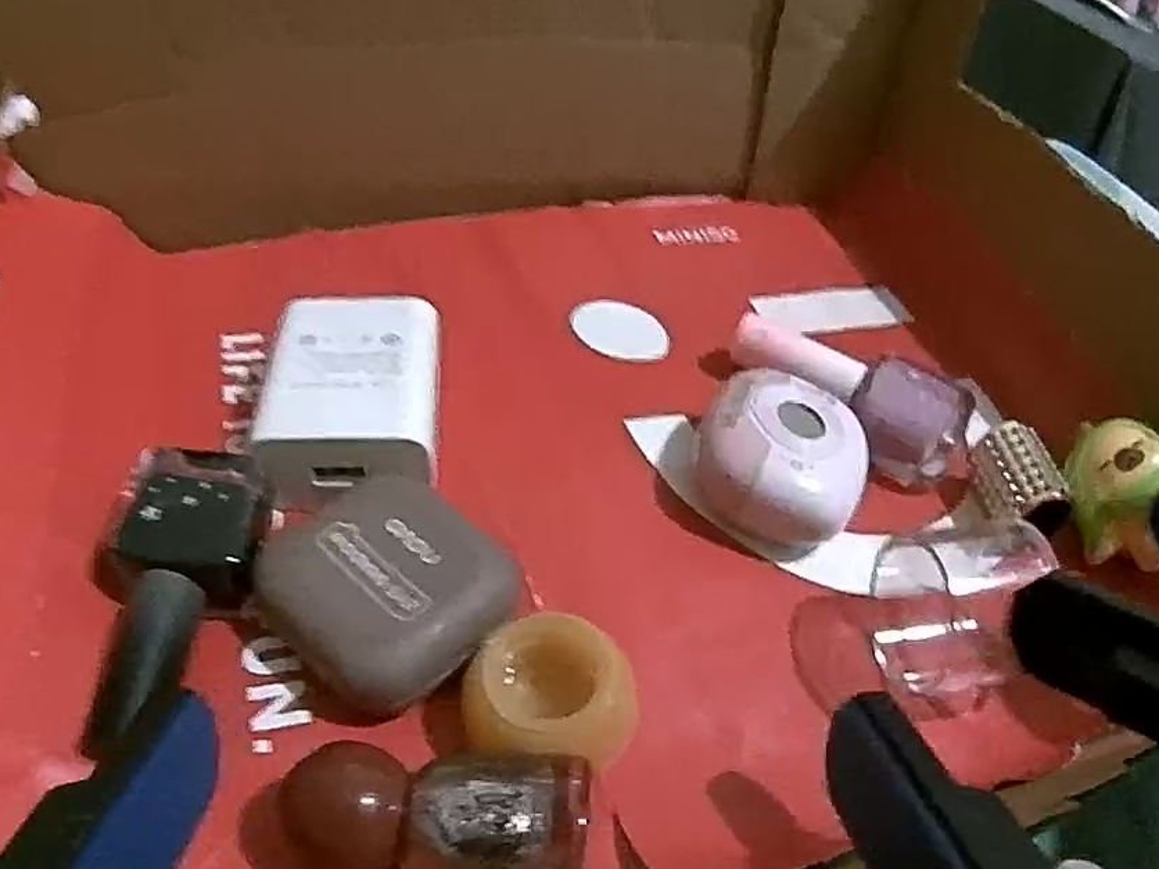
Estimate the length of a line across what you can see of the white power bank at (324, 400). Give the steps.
Physical size ≈ 4.3 cm
Opposite edges: (259, 399), (435, 403)
Size in pixels = √((435 − 259)² + (403 − 399)²) = 176 px
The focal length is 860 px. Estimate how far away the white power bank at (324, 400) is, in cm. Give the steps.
Distance from the camera = focal length × physical size ÷ size in pixels = 860 × 4.3 ÷ 176 = 21.0 cm
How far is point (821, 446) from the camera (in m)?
0.205
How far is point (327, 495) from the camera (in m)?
0.204
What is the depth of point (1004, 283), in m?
0.277
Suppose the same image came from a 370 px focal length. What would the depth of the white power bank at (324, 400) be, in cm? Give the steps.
Distance from the camera = focal length × physical size ÷ size in pixels = 370 × 4.3 ÷ 176 = 9.0 cm
